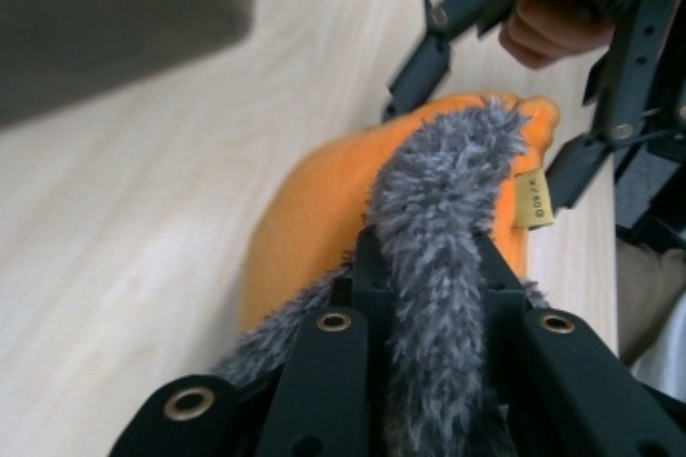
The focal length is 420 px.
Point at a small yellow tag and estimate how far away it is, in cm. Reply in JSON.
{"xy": [534, 200], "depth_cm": 12.7}
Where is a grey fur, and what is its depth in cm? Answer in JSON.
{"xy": [437, 258], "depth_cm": 7.8}
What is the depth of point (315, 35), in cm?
30.8
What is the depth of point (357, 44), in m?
0.310
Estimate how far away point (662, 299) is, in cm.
36.1
